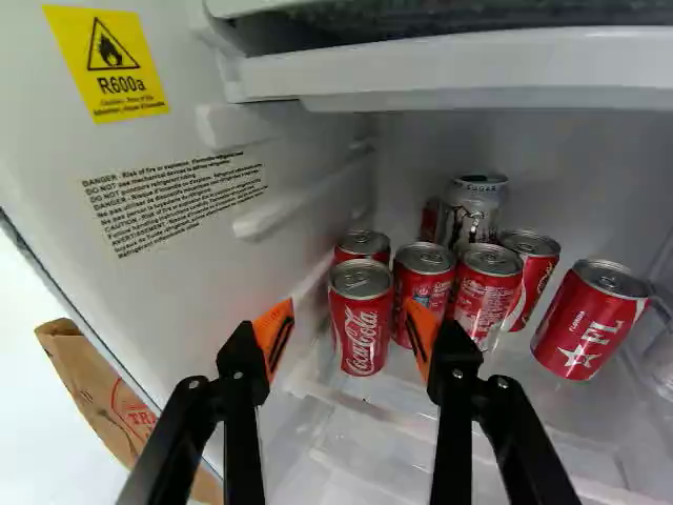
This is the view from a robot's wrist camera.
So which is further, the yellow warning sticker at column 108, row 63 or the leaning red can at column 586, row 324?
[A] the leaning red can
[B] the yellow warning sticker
[A]
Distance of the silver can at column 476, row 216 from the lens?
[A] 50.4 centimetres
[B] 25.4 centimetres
[B]
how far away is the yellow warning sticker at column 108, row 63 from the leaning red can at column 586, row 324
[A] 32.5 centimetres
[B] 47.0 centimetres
[A]
